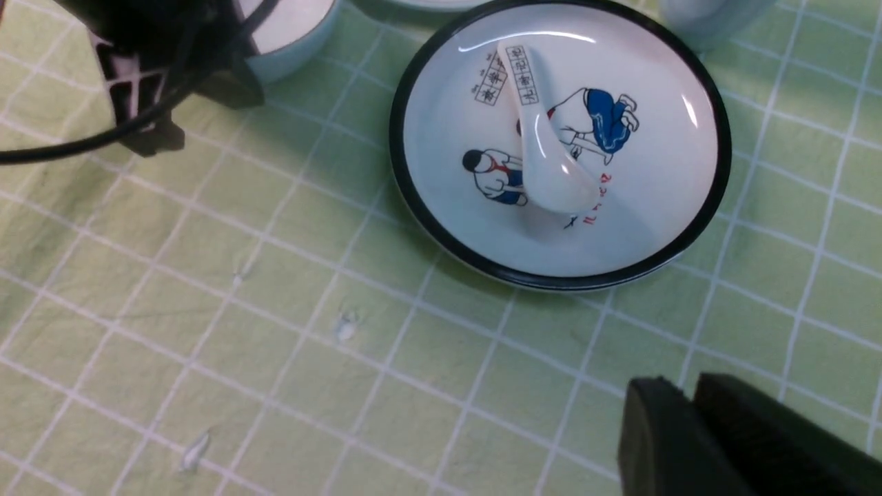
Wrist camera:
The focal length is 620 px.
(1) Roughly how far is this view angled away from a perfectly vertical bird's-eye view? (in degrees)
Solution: 20 degrees
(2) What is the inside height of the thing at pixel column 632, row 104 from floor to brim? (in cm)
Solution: 1.7 centimeters
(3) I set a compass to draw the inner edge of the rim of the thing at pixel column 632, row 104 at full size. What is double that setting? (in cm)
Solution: 17.4 centimeters
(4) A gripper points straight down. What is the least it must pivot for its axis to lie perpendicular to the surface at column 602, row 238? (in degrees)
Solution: 11 degrees
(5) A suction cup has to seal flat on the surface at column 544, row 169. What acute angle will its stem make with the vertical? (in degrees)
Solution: 15 degrees
